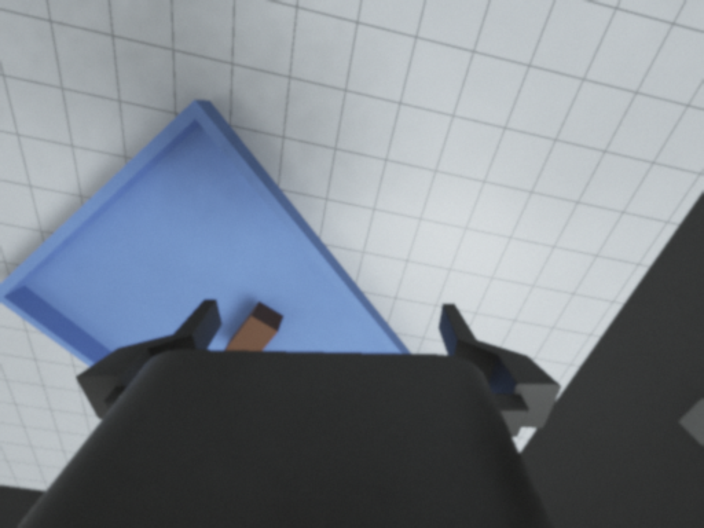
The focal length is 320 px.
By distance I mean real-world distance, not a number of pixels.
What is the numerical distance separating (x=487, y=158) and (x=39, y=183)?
0.310 m

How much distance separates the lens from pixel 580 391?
1441 mm

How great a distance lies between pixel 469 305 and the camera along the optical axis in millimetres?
261

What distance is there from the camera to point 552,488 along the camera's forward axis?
1773 mm

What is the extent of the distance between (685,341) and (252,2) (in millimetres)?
1879

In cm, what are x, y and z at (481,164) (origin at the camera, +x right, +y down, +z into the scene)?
(8.6, -6.6, 21.1)

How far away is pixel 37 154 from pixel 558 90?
33.9cm

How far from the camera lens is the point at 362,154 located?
0.690 feet

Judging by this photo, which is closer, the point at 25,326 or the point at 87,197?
the point at 87,197

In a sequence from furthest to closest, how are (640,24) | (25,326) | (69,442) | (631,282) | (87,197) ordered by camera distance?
1. (69,442)
2. (25,326)
3. (631,282)
4. (87,197)
5. (640,24)

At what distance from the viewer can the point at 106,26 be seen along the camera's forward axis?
18.2 cm

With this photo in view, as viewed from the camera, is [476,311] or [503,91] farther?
[476,311]

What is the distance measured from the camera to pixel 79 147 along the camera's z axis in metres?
0.212

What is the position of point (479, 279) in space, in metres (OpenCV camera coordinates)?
(0.100, 0.012, 0.250)

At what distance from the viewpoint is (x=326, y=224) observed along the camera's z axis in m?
0.232

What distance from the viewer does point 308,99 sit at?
0.197 metres

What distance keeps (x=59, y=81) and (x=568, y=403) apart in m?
1.905
